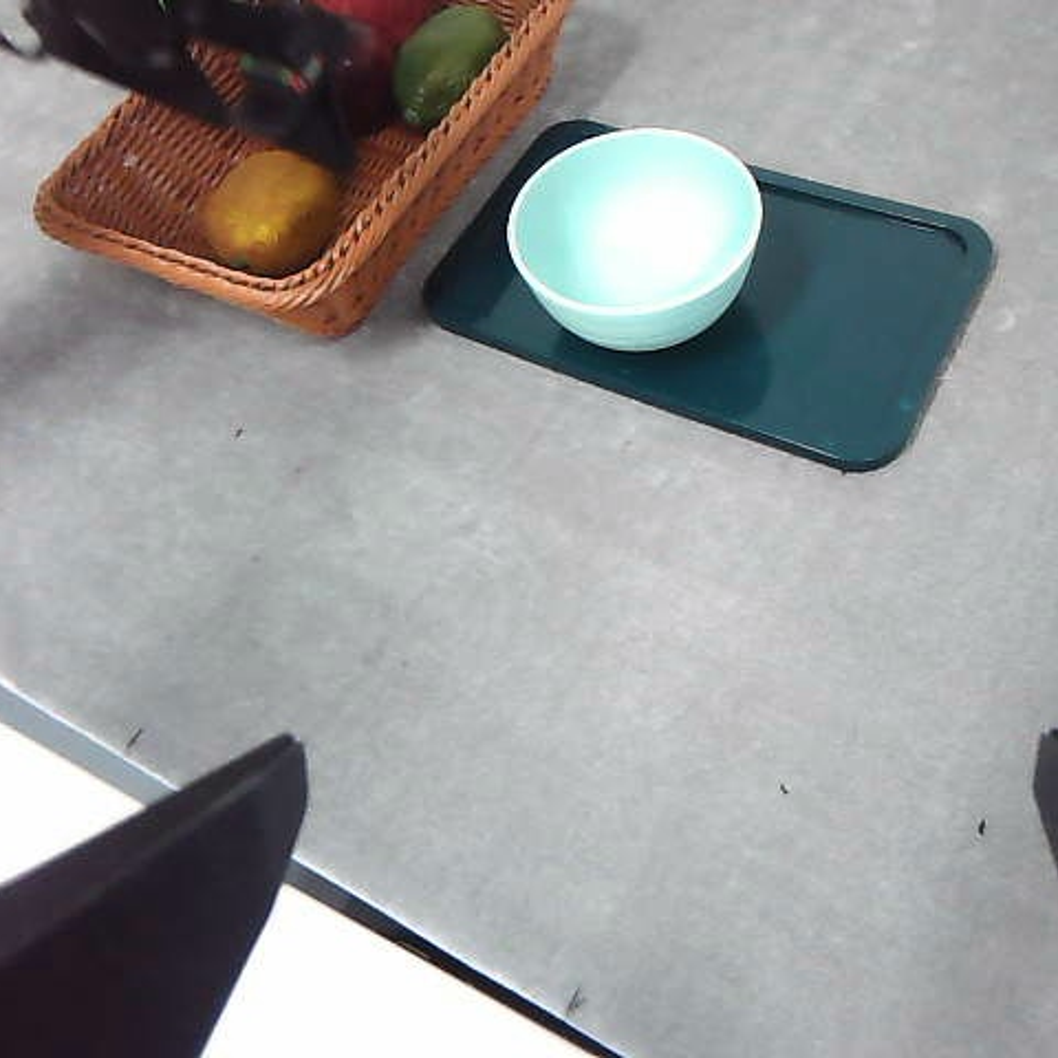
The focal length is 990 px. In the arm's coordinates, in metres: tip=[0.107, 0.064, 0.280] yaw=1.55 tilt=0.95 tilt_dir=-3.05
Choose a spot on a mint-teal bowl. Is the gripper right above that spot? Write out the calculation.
Mint-teal bowl: at (635, 230)
Going straight down, the gripper lands at: (784, 1021)
Gap right in the image ≈ -0.056 m
Gap up in the image ≈ 0.364 m
Image right, in the arm's axes = (cos(yaw), sin(yaw)) = (cos(1.55), sin(1.55)) = (0.021, 1.000)
Image up, in the arm's axes = (-sin(yaw), cos(yaw)) = (-1.000, 0.021)
Move = gap right · image right + gap up · image up = -0.056 · (0.021, 1.000) + 0.364 · (-1.000, 0.021) = (-0.365, -0.048) m
Target = tip + move = (0.107, 0.064) + (-0.365, -0.048) = (-0.258, 0.016) m
Distance to move = √((-0.365)² + (-0.048)²) = 0.368 m
Lined up (within 0.02 m)? 0.368 ≥ 0.02, so no
